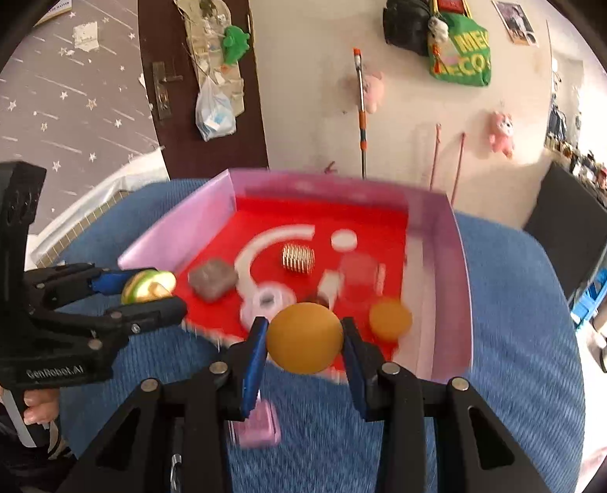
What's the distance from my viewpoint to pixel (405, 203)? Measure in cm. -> 28 centimetres
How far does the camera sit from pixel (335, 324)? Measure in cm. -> 11 centimetres
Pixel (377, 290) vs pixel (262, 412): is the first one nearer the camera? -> no
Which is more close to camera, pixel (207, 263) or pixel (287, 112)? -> pixel (207, 263)
